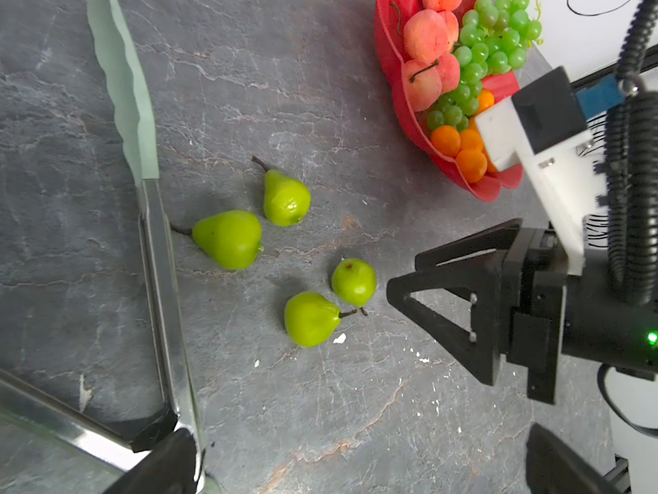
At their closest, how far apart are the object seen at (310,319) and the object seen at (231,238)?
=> 3.6 cm.
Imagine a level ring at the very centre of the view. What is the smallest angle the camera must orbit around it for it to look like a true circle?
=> 39°.
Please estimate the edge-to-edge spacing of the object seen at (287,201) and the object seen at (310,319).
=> 3.9 cm.
